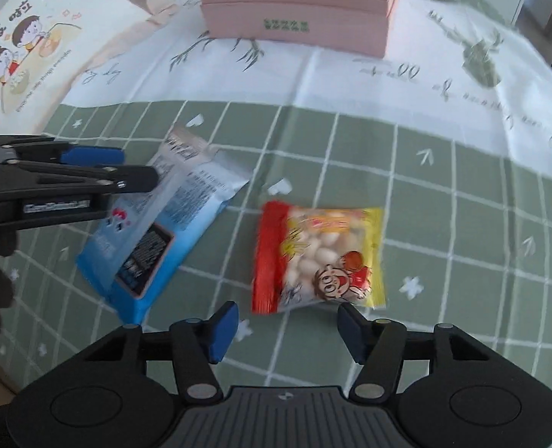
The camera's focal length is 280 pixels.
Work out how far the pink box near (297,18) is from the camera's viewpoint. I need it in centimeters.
22.1 centimeters
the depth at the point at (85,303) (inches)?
7.5 inches
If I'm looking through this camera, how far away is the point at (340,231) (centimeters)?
16.2 centimeters
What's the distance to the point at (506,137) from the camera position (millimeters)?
184 millimeters
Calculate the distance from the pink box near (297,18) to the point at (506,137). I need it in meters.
0.223 meters
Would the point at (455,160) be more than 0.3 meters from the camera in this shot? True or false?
false
